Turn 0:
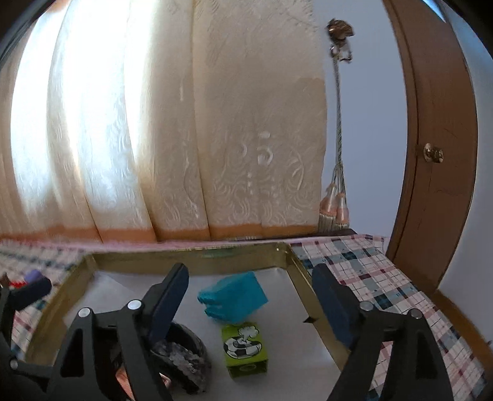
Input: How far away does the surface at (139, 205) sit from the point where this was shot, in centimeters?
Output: 30.2
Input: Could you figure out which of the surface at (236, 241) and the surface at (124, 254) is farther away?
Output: surface at (236, 241)
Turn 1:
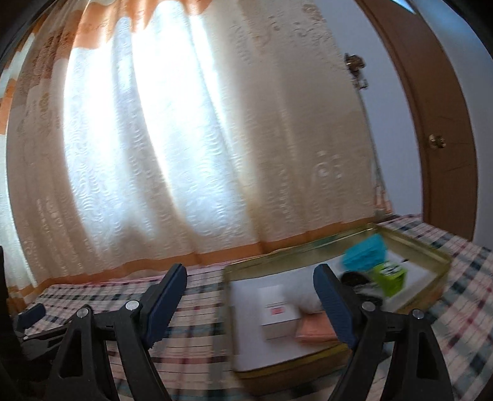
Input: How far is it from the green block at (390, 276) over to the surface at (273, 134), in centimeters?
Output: 31.6
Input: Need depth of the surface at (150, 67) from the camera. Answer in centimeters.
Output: 31.4
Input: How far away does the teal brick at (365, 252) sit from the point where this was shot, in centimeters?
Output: 22.4
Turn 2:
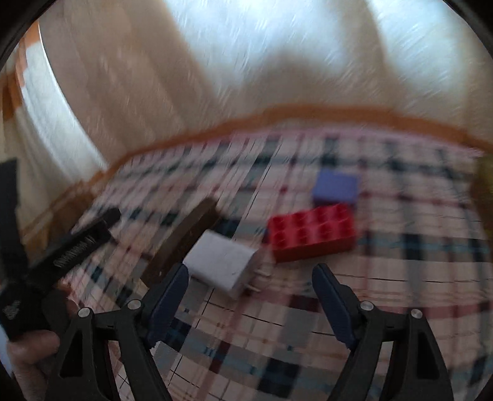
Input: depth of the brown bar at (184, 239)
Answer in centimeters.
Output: 15.0
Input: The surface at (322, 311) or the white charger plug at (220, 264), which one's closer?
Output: surface at (322, 311)
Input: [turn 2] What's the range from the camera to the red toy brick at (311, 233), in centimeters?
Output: 12.6
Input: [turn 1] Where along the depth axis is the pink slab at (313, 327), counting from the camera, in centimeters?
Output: 15.8
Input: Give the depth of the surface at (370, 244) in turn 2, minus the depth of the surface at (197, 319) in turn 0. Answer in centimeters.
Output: -4.9
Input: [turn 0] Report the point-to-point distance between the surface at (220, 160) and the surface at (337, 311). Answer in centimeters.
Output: 25.9
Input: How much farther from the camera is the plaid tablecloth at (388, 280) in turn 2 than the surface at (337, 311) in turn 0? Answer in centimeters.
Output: 2.9
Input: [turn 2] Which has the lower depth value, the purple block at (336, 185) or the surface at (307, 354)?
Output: surface at (307, 354)
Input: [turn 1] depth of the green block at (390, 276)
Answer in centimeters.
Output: 17.3
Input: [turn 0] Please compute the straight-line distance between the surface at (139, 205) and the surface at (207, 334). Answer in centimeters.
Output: 24.4
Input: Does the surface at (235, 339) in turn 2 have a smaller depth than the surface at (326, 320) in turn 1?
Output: Yes.
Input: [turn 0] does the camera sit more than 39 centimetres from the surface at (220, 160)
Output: No.
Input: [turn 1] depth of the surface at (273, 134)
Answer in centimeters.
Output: 36.4
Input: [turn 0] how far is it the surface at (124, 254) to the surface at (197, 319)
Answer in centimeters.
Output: 13.3
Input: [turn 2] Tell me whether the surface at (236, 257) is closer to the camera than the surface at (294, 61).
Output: Yes.
